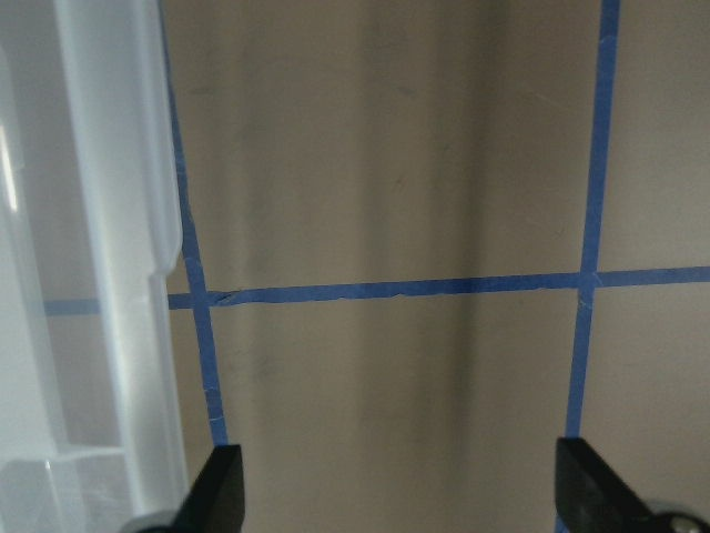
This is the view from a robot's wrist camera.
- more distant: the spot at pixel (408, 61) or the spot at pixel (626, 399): the spot at pixel (626, 399)
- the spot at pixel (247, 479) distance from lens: 35.6 cm
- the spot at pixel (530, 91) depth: 28.2 cm
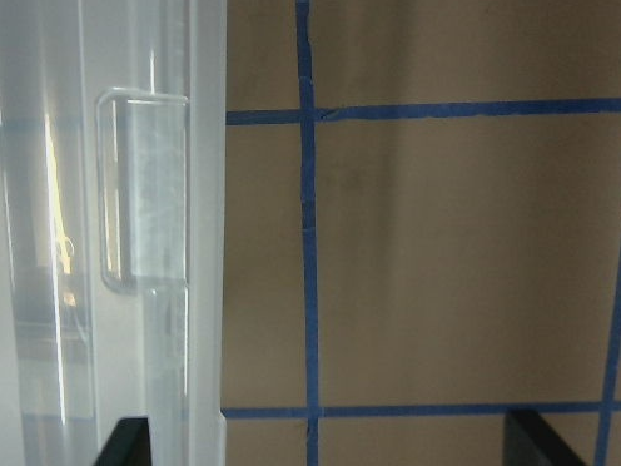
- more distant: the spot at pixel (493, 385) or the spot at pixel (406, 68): the spot at pixel (493, 385)
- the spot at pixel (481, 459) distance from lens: 49.5 cm
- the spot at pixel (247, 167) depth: 42.0 cm
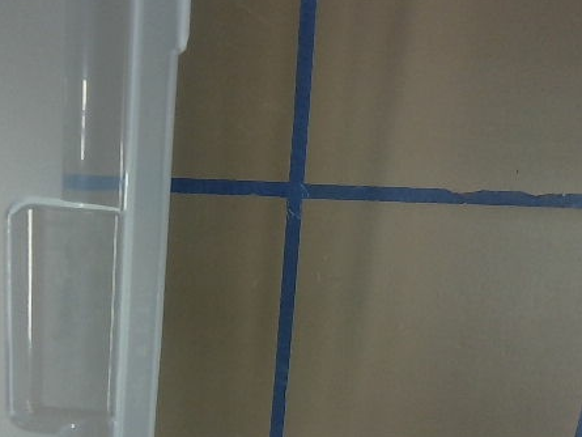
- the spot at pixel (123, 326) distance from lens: 20.8 cm
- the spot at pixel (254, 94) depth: 38.5 cm
